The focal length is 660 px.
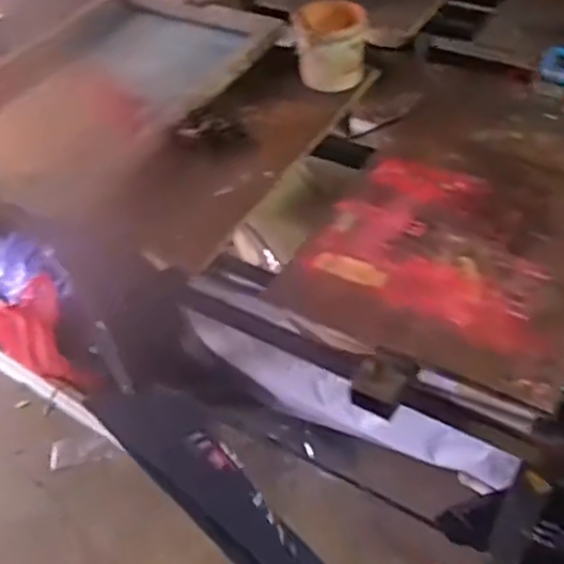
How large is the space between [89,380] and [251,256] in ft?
1.917

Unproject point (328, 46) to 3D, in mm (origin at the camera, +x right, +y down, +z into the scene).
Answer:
(86, -434, 1198)

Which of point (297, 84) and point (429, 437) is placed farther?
point (429, 437)

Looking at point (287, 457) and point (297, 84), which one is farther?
point (287, 457)

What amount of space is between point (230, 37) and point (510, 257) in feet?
2.529

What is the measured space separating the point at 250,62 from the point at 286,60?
8.6cm

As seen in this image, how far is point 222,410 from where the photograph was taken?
1786 millimetres

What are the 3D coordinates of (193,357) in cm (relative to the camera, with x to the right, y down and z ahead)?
(-23.0, 19.6, 175.6)

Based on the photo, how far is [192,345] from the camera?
5.746 ft

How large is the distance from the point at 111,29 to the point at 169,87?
1.001 ft

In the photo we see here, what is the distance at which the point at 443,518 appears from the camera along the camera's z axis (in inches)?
54.68

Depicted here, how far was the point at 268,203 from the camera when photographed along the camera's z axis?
1.722 m

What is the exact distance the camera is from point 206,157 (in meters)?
1.108

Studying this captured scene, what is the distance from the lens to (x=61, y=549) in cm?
148.0

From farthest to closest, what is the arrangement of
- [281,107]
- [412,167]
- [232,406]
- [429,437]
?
1. [232,406]
2. [429,437]
3. [281,107]
4. [412,167]

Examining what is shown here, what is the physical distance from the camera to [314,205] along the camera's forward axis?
1.813 metres

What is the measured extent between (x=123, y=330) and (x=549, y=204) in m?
1.159

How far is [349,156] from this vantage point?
1232 mm

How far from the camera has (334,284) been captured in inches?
37.64

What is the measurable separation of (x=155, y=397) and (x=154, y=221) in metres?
0.814

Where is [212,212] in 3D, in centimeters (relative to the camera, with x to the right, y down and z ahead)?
(-11.7, -11.8, 110.9)

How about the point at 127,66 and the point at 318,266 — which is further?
the point at 127,66

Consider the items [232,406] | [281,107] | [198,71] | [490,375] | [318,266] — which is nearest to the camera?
[490,375]
